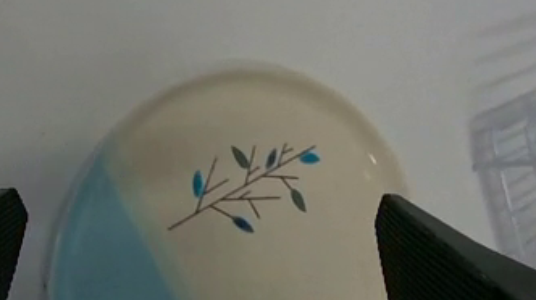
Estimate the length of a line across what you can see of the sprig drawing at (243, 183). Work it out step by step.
Physical size ≈ 3.8 cm
Edge pixels: (242, 231), (245, 153)
Size in the image = √((245 - 242)² + (231 - 153)²) = 78 px
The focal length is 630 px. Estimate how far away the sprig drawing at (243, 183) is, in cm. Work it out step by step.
Depth = focal length × physical size / size in the image = 630 × 3.8 / 78 = 30.7 cm
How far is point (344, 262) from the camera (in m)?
0.34
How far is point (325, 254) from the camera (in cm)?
33.3
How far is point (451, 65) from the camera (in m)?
0.39
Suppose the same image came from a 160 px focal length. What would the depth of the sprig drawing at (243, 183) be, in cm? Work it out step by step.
Depth = focal length × physical size / size in the image = 160 × 3.8 / 78 = 7.8 cm
